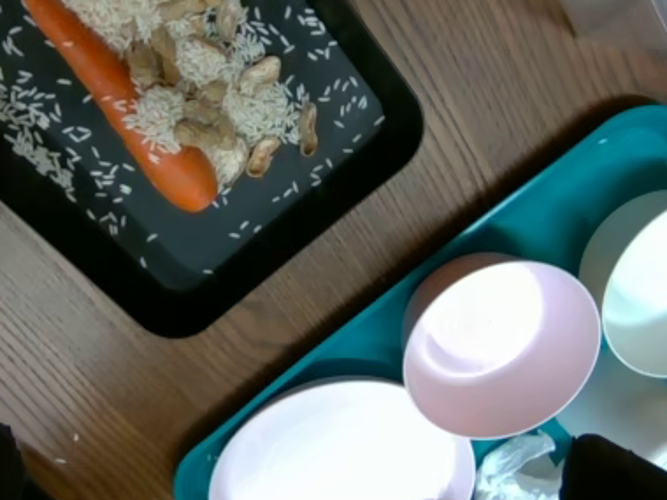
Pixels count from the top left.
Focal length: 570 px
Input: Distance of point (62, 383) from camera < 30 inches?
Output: Yep
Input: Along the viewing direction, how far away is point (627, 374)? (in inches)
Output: Roughly 15.1 inches
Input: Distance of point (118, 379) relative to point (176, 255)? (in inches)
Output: Roughly 3.8 inches
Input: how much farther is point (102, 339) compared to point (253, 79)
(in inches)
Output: Roughly 1.8 inches
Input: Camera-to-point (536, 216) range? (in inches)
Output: Roughly 14.3 inches
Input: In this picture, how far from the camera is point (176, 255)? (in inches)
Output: Roughly 13.0 inches
